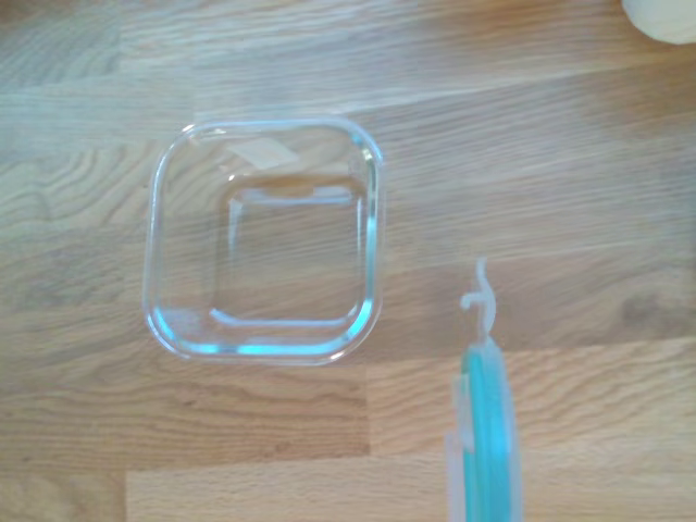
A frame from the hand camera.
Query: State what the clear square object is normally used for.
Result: Storing food
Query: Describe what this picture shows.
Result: An empty clear square container sits on a wooden surface, with a turquoise and translucent lid seen edge-on to its lower right and part of a white object in the top right corner.
Query: The spot at [243, 506] is how far from the point near [266, 238]?
Result: I'd say 15.8 centimeters.
Query: What's the depth to the point near [266, 238]?
Result: 40.1 centimeters, roughly.
Query: Could you work out the distance between the spot at [526, 496] and the spot at [231, 307]?
Result: Estimated: 20.0 centimeters.
Query: How far away does the spot at [243, 506] sit from the point where this was shot?
Result: The camera is 37.9 centimeters from the spot at [243, 506].
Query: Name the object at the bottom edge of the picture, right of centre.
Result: A container lid seen edge-on
